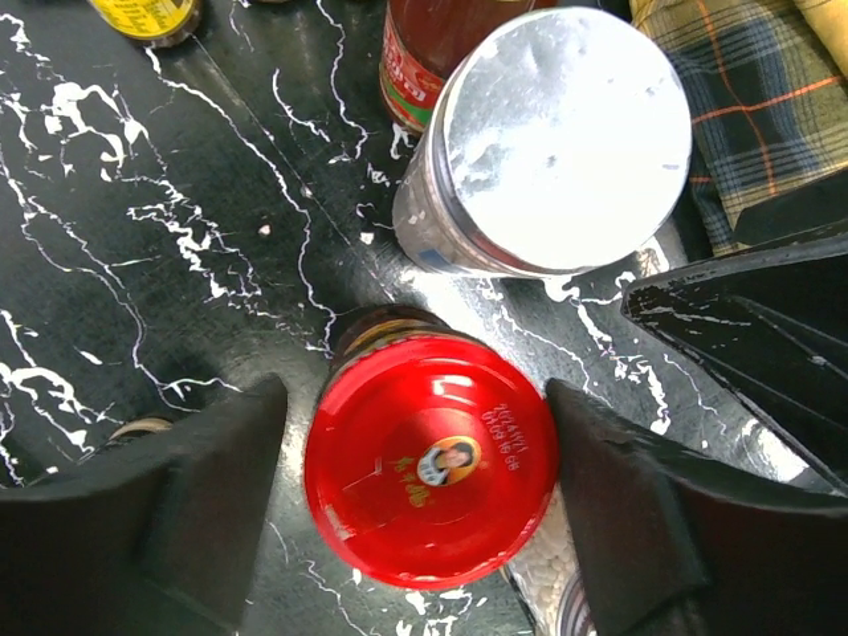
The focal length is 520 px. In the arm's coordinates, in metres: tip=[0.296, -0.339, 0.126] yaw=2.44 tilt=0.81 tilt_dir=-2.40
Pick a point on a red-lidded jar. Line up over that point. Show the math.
Red-lidded jar: at (433, 456)
Where the gripper would land: (419, 389)
Gap right in the picture ≈ 0.000 m
Gap up in the picture ≈ -0.011 m
Picture right, in the arm's axes = (cos(yaw), sin(yaw)) = (cos(2.44), sin(2.44)) = (-0.764, 0.645)
Picture up, in the arm's axes = (-sin(yaw), cos(yaw)) = (-0.645, -0.764)
Move = gap right · picture right + gap up · picture up = 0.000 · (-0.764, 0.645) + (-0.011) · (-0.645, -0.764) = (0.007, 0.008) m
Goal = tip + move = (0.296, -0.339) + (0.007, 0.008) = (0.303, -0.331) m
Distance to move = √(0.007² + 0.008²) = 0.011 m
Lined up to begin with (within 0.02 m)? 0.011 < 0.02, so yes
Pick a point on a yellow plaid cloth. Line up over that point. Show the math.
Yellow plaid cloth: at (763, 85)
Where the gripper would land: (419, 389)
Gap right in the picture ≈ 0.175 m
Gap up in the picture ≈ 0.129 m
Picture right, in the arm's axes = (cos(yaw), sin(yaw)) = (cos(2.44), sin(2.44)) = (-0.764, 0.645)
Picture up, in the arm's axes = (-sin(yaw), cos(yaw)) = (-0.645, -0.764)
Move = gap right · picture right + gap up · picture up = 0.175 · (-0.764, 0.645) + 0.129 · (-0.645, -0.764) = (-0.217, 0.014) m
Goal = tip + move = (0.296, -0.339) + (-0.217, 0.014) = (0.079, -0.325) m
Distance to move = √((-0.217)² + 0.014²) = 0.217 m
Lined up to begin with (within 0.02 m)? 0.217 ≥ 0.02, so no
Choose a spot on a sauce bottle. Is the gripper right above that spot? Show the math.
Sauce bottle: at (431, 33)
Where the gripper would land: (419, 389)
Gap right in the picture ≈ 0.002 m
Gap up in the picture ≈ 0.104 m
Picture right, in the arm's axes = (cos(yaw), sin(yaw)) = (cos(2.44), sin(2.44)) = (-0.764, 0.645)
Picture up, in the arm's axes = (-sin(yaw), cos(yaw)) = (-0.645, -0.764)
Move = gap right · picture right + gap up · picture up = 0.002 · (-0.764, 0.645) + 0.104 · (-0.645, -0.764) = (-0.069, -0.078) m
Goal = tip + move = (0.296, -0.339) + (-0.069, -0.078) = (0.227, -0.417) m
Distance to move = √((-0.069)² + (-0.078)²) = 0.104 m
Lined up (within 0.02 m)? 0.104 ≥ 0.02, so no
